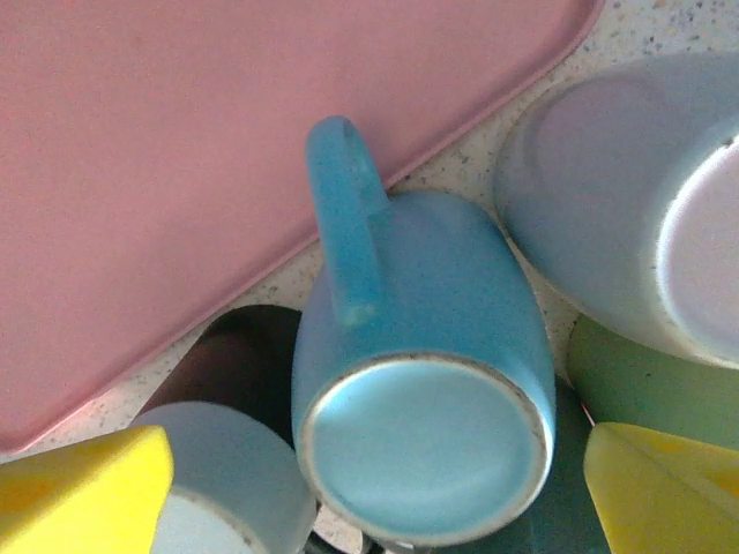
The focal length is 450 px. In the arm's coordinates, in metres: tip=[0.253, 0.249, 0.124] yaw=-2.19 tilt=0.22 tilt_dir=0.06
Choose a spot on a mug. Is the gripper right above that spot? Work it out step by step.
Mug: pixel (424, 375)
Going straight down, the gripper lands at: (382, 427)
Error right in the picture ≈ 0.010 m
Error up in the picture ≈ 0.014 m
Picture right, in the arm's axes = (cos(yaw), sin(yaw)) = (cos(-2.19), sin(-2.19)) = (-0.580, -0.814)
Picture up, in the arm's axes = (-sin(yaw), cos(yaw)) = (0.814, -0.580)
Move = error right × picture right + error up × picture up = 0.010 × (-0.580, -0.814) + 0.014 × (0.814, -0.580) = (0.006, -0.016) m
New position = tip + move = (0.253, 0.249) + (0.006, -0.016) = (0.259, 0.233) m
Length of the move = √(0.006² + (-0.016)²) = 0.017 m
Lined up (within 0.02 m)? 0.017 < 0.02, so yes
